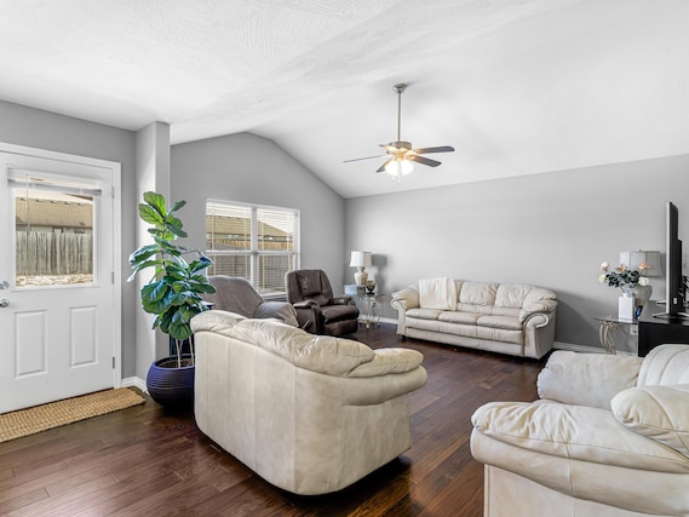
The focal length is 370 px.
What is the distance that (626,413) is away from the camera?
3.41ft

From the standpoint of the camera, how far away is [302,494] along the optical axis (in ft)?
6.33

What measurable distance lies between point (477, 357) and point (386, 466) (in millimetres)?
2971

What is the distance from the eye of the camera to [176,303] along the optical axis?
9.91 feet

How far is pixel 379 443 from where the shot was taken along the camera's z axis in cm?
212

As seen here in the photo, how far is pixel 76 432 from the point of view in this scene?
281cm

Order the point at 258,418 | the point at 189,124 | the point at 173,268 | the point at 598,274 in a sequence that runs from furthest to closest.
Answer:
the point at 598,274 > the point at 189,124 > the point at 173,268 > the point at 258,418

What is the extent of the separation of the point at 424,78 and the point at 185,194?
3400 millimetres

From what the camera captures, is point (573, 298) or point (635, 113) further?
point (573, 298)

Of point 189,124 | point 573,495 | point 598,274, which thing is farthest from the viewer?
point 598,274

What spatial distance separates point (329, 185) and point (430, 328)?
344 cm

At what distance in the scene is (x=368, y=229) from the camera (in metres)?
7.31

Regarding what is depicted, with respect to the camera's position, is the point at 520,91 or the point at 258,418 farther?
the point at 520,91

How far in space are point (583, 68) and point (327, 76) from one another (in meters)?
2.49

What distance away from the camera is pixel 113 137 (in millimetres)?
3649

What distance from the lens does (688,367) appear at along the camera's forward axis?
1406mm

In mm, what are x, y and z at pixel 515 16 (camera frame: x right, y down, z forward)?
(1165, -1650, 2507)

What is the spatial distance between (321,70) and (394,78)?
136 cm

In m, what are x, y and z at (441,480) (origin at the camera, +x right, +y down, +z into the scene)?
(0.58, 1.31, 2.19)

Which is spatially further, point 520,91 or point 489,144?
point 489,144

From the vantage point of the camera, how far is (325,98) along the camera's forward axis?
160 inches

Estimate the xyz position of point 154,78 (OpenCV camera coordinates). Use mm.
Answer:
(-1352, -1286, 2655)

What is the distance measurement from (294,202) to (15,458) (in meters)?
4.99
